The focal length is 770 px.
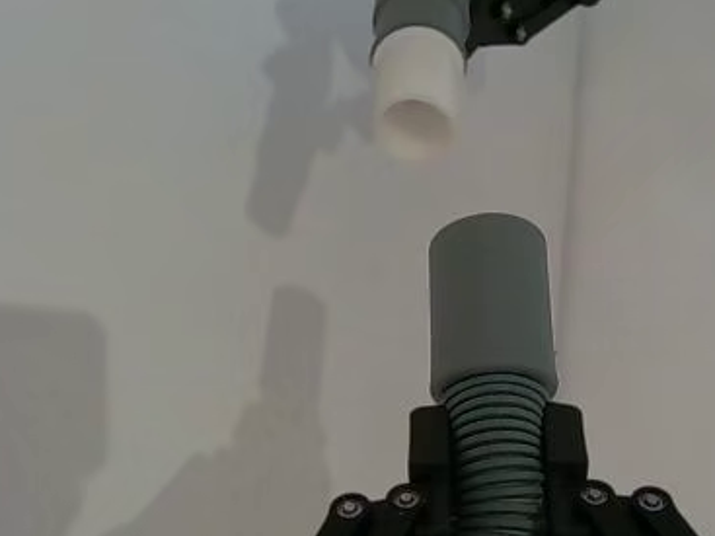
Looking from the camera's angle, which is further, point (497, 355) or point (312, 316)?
point (312, 316)

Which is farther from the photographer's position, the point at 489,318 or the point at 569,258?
the point at 569,258

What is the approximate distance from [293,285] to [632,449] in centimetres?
27.8

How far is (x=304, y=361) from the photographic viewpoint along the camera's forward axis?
0.902 ft

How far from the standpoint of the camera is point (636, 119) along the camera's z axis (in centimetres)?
57.1

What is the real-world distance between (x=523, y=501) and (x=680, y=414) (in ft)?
1.138

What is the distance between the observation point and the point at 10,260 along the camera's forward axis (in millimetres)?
198

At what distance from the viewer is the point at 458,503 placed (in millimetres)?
149

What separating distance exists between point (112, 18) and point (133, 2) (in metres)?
0.011

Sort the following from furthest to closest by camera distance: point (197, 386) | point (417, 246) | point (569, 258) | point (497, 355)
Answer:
point (569, 258) → point (417, 246) → point (197, 386) → point (497, 355)

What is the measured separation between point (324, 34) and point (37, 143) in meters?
0.143

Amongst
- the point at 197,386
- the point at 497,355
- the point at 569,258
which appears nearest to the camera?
the point at 497,355

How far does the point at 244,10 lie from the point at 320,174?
0.064 metres

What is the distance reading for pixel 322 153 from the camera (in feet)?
1.015

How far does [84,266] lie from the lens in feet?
0.707

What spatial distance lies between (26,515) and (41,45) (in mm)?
124

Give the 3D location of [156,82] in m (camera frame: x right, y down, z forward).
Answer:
(-0.061, -0.057, 0.255)

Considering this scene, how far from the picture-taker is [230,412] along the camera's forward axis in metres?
0.239

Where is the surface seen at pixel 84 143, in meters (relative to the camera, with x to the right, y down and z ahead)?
(-0.074, -0.034, 0.227)

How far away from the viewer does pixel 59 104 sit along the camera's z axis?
22.3cm

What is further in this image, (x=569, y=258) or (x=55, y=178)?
(x=569, y=258)

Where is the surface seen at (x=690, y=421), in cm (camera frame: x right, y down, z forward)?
(20.4, 9.4, 44.2)

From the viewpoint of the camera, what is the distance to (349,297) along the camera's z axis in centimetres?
30.5
